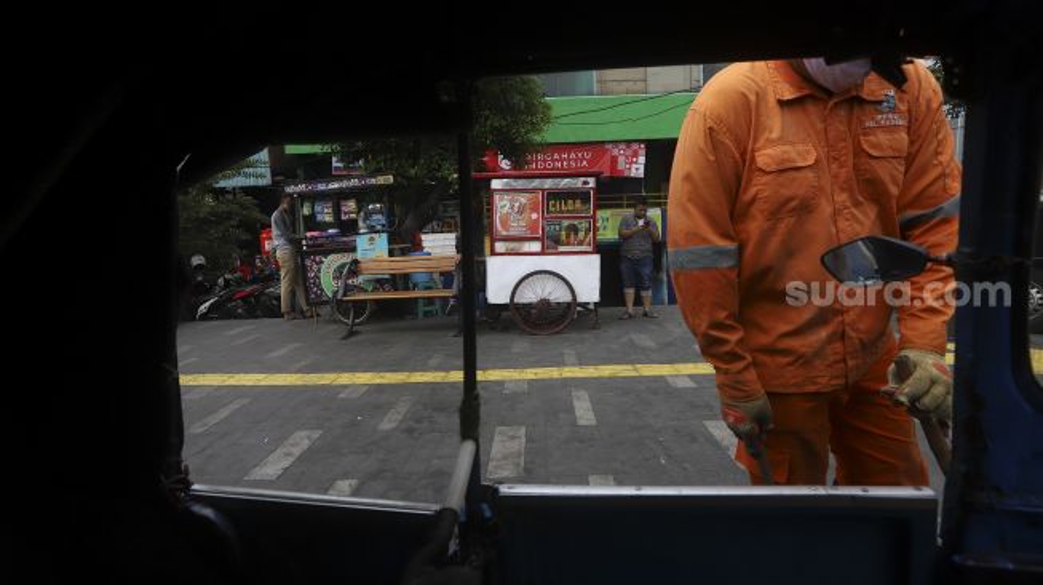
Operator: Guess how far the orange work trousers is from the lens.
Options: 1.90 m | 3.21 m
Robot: 1.90 m
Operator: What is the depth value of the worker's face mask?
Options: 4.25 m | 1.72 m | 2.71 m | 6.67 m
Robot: 1.72 m
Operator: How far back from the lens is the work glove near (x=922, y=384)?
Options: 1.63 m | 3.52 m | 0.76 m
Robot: 1.63 m
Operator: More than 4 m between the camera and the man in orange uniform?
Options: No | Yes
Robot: No
